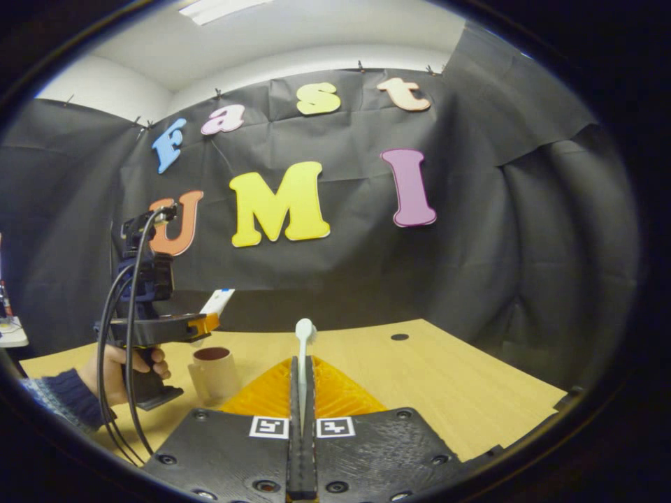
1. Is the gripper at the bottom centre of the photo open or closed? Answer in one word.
Closed
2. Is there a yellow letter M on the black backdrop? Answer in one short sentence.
Yes, there is a yellow letter M on the black backdrop.
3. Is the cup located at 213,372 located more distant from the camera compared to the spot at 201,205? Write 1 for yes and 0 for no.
0
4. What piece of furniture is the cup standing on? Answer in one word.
Table
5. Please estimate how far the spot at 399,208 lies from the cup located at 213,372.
The distance is about 27.7 inches.
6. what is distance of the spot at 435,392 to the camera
Maybe 12.0 inches.
